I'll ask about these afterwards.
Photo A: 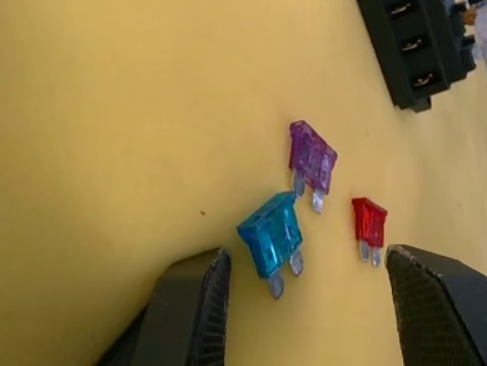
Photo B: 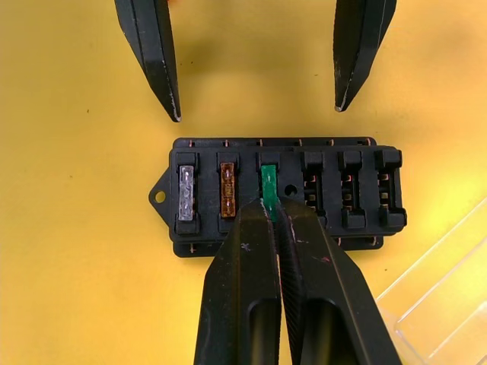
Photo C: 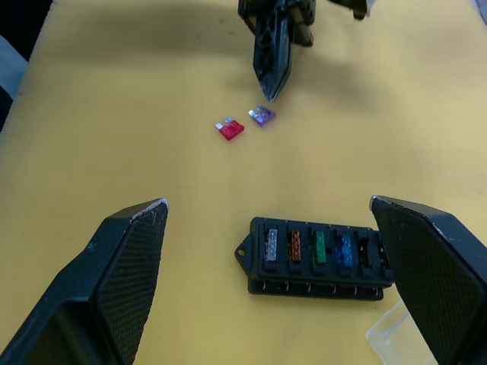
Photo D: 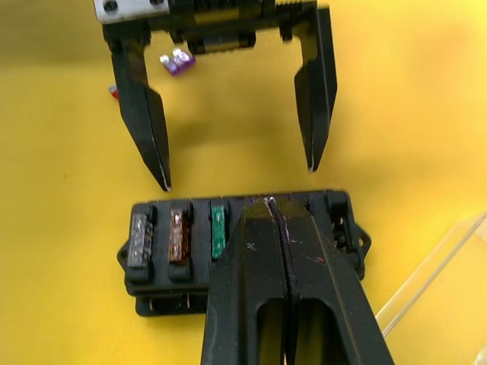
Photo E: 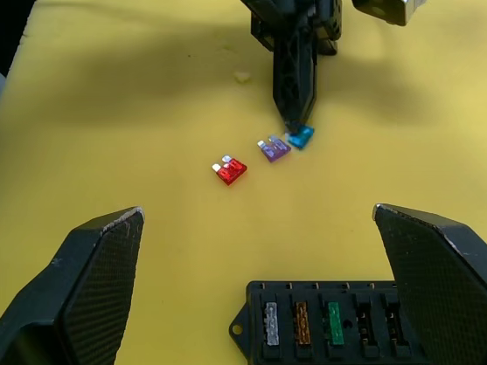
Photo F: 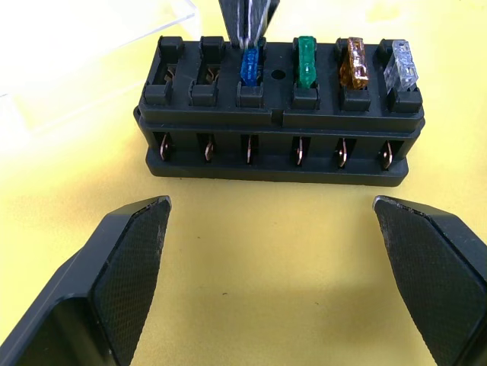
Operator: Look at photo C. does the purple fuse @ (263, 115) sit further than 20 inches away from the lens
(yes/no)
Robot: no
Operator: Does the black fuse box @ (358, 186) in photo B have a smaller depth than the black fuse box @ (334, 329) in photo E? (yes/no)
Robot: yes
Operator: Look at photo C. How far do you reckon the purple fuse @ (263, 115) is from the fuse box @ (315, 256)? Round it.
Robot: around 5 inches
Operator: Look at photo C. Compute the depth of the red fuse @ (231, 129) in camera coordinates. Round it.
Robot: around 10 inches
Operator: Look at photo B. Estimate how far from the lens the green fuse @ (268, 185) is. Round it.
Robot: around 4 inches
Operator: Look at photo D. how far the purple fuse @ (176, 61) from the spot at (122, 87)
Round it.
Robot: around 3 inches
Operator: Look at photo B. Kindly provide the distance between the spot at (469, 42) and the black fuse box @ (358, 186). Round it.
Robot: around 5 inches
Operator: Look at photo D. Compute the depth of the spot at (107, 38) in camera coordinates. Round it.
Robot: around 5 inches
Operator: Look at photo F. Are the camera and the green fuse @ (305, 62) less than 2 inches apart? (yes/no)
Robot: no
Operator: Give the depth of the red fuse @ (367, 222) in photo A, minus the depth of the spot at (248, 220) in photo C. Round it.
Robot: -3 inches
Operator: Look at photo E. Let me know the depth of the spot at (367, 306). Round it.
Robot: around 7 inches
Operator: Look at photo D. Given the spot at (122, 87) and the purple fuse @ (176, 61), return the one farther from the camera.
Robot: the purple fuse @ (176, 61)
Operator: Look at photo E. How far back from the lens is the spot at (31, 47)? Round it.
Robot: around 11 inches
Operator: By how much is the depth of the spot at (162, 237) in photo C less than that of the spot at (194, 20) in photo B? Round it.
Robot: 2 inches
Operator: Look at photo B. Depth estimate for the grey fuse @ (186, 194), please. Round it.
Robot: around 4 inches
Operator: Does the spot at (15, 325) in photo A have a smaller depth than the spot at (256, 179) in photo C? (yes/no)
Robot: yes
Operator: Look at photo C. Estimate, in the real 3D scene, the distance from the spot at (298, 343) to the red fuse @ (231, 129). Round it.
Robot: around 7 inches
